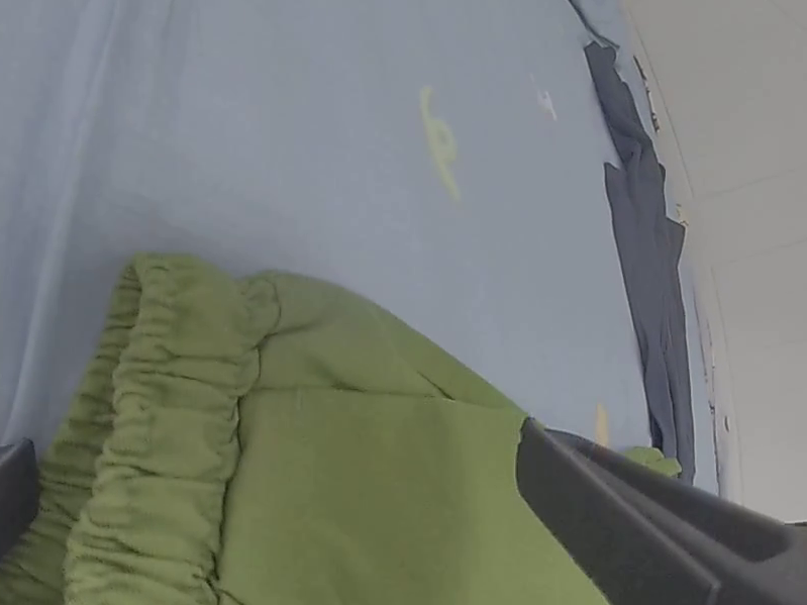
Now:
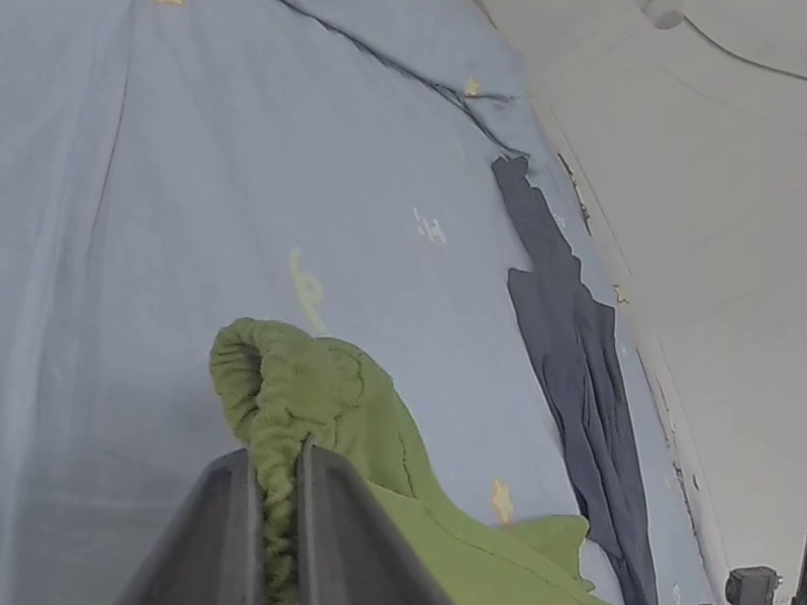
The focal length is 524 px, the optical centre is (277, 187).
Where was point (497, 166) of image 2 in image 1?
[589, 51]
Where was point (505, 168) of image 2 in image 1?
[597, 55]
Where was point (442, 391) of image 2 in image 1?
[559, 289]
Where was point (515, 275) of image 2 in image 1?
[610, 171]
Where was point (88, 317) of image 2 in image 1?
[164, 127]
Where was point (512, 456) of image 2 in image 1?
[608, 373]
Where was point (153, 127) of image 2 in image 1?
out of view
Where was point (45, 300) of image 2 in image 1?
[96, 90]
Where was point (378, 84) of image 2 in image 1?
out of view
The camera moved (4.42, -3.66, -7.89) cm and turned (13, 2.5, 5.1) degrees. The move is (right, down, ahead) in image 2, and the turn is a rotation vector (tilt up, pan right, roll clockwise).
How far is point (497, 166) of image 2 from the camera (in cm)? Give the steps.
Same point in image 1: (589, 51)
Lens distortion: too large to triangulate
Depth ≈ 72.3 cm
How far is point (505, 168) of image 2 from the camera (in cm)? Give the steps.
Same point in image 1: (597, 55)
Lens distortion: too large to triangulate
Depth ≈ 71.5 cm
